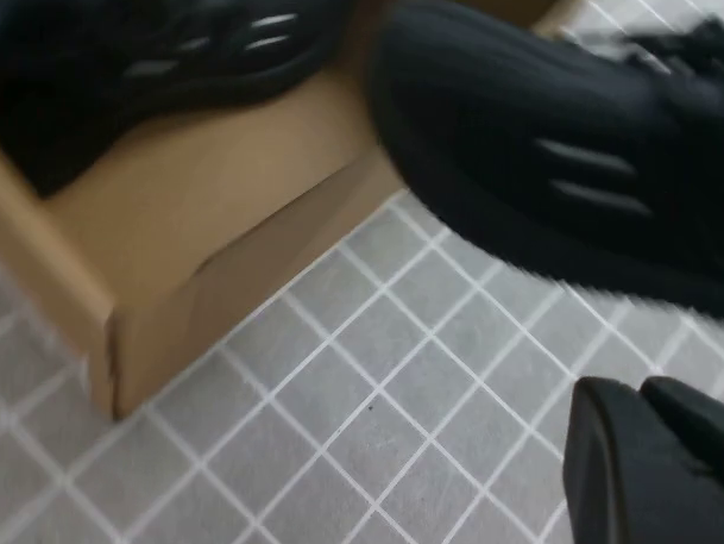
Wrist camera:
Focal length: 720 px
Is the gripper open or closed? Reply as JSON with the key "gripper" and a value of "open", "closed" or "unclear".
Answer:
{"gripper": "unclear"}
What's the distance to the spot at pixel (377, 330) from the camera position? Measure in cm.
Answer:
41.7 cm
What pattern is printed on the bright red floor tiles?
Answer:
The tiles aren't red; they are grey with pale lines between them.
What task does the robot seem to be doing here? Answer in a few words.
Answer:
Packing shoes into a box
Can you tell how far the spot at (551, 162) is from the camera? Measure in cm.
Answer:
21.4 cm
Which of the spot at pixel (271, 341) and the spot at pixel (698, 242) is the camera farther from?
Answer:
the spot at pixel (271, 341)
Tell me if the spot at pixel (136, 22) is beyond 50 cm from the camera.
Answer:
no
